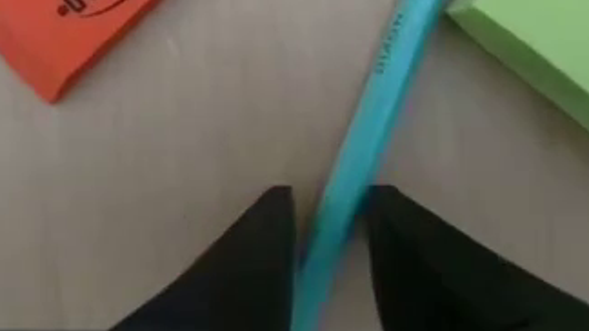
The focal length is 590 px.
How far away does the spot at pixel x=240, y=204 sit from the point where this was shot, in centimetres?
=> 11 cm.
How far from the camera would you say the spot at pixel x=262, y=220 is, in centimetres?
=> I'd estimate 9 cm.
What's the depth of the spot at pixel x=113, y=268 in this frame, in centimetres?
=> Roughly 11 cm.
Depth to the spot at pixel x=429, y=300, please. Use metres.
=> Roughly 0.08 m from the viewpoint.
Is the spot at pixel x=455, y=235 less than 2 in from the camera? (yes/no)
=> no
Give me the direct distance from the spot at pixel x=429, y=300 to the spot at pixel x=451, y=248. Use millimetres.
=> Just about 8 mm.
